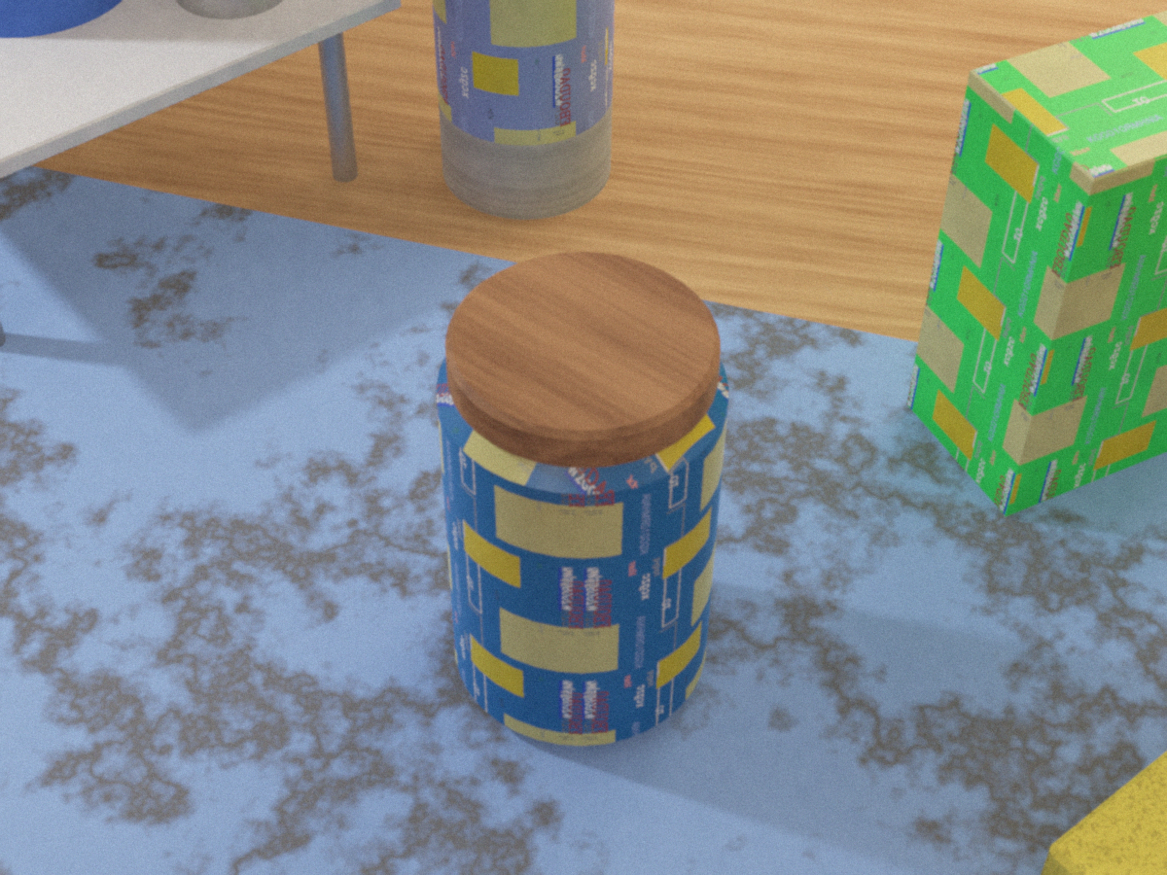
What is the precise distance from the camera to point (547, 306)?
532 mm

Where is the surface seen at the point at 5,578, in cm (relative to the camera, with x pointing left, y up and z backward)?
(20.7, -5.1, -65.1)

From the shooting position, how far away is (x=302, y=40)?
725 mm

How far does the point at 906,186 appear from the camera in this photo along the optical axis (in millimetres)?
813

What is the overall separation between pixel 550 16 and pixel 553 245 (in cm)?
10.4

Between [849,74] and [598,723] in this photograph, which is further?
[849,74]

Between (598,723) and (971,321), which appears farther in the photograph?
(971,321)

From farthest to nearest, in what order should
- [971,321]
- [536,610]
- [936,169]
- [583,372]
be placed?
1. [936,169]
2. [971,321]
3. [536,610]
4. [583,372]

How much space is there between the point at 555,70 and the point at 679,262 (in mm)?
97

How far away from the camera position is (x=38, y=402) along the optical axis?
713 millimetres

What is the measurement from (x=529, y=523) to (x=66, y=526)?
0.752 feet

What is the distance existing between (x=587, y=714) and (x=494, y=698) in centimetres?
3.3

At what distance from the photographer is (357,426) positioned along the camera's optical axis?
0.70 m

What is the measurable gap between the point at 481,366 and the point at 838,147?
0.37 meters

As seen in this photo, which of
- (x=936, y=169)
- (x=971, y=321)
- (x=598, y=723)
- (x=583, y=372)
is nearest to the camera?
(x=583, y=372)

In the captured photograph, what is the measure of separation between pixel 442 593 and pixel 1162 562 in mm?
261

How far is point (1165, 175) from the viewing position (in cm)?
57.7

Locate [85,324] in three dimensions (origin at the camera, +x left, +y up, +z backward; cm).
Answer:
(20.5, 4.6, -74.5)

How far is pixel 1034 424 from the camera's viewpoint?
2.099 feet

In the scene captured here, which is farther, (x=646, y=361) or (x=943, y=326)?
(x=943, y=326)

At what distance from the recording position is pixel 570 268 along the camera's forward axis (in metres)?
0.54

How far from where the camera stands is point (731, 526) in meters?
0.67

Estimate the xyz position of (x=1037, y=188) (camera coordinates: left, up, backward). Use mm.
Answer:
(-147, 81, -589)
